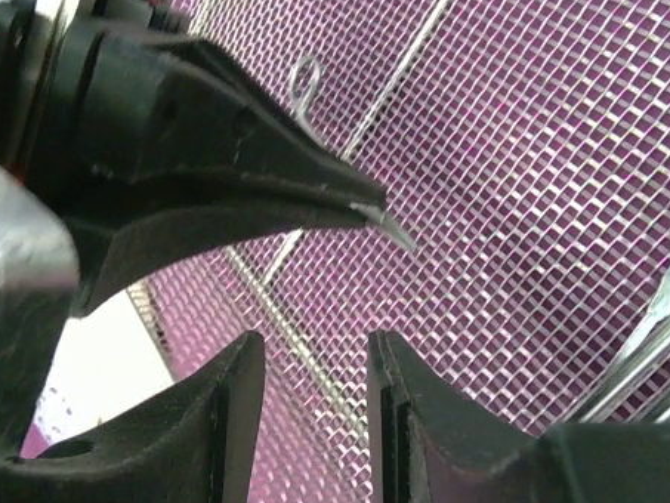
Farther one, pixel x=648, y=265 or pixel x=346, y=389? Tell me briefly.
pixel x=346, y=389
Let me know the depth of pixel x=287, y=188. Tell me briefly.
It's 165 mm away.
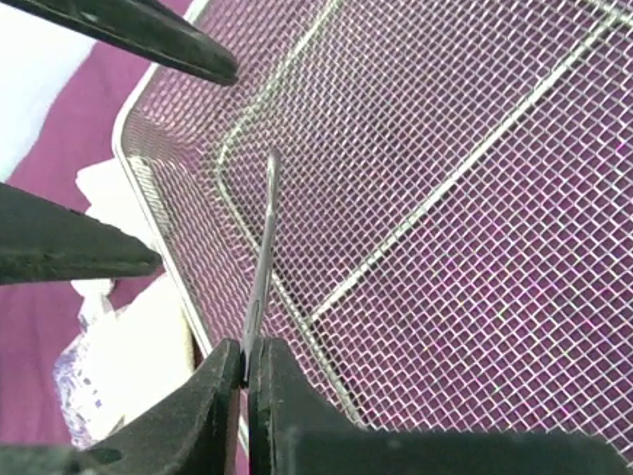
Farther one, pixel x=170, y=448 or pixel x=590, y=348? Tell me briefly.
pixel x=590, y=348
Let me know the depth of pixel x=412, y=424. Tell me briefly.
It's 268 mm away.
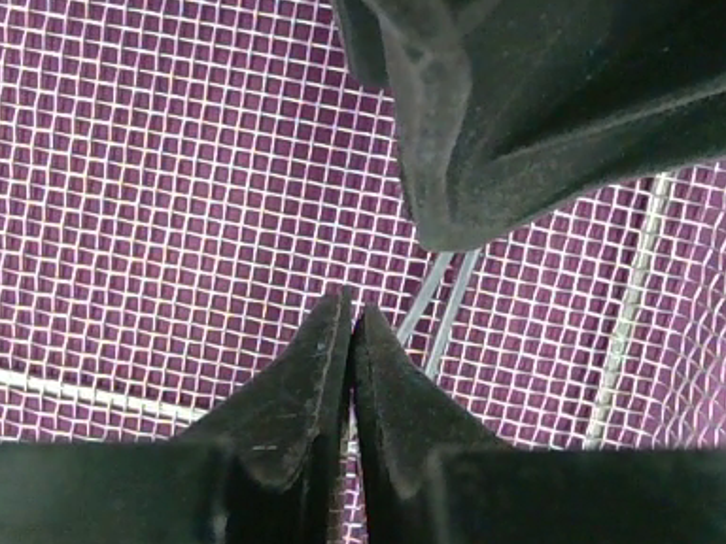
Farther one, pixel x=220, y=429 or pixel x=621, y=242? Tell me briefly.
pixel x=621, y=242
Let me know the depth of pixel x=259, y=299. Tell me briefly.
It's 206 mm away.
